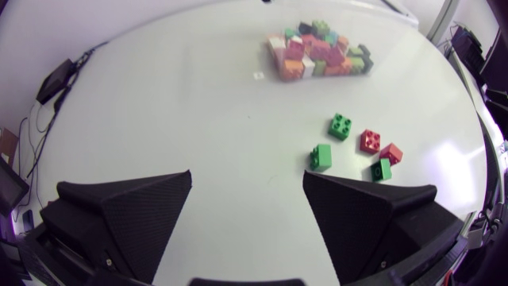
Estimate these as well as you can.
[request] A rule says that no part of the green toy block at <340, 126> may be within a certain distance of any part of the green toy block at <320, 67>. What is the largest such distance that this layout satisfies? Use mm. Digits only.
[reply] 89
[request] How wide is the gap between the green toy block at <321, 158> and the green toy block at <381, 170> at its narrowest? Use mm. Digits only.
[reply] 85
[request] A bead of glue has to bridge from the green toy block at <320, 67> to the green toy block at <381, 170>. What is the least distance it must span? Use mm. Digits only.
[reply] 182
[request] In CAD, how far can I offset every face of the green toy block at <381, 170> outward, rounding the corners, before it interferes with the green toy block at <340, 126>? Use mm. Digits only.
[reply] 66
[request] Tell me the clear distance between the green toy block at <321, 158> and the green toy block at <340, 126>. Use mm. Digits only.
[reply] 36
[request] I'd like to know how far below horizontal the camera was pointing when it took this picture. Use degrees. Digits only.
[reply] 69
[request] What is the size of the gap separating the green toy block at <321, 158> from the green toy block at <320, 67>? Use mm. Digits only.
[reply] 143
